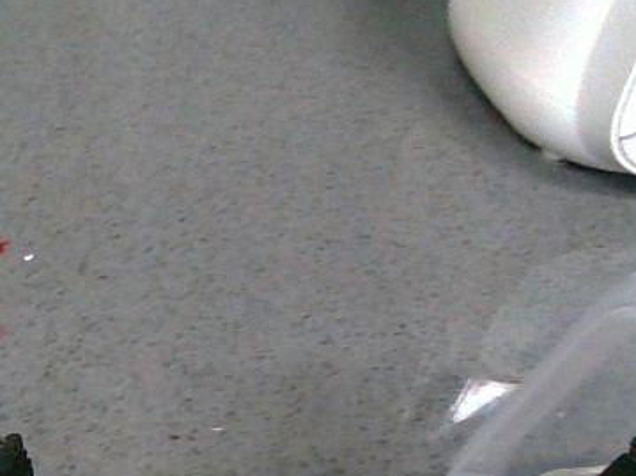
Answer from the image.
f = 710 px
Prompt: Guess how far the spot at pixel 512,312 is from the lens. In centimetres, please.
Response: roughly 31.7 centimetres

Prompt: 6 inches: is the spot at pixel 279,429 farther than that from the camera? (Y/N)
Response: Y

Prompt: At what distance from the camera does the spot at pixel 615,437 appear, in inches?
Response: roughly 10.6 inches

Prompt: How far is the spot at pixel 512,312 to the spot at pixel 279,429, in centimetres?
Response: roughly 12.7 centimetres

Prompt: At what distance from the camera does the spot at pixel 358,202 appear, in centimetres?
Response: roughly 35.7 centimetres

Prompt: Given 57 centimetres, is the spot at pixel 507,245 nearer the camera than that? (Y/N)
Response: Y

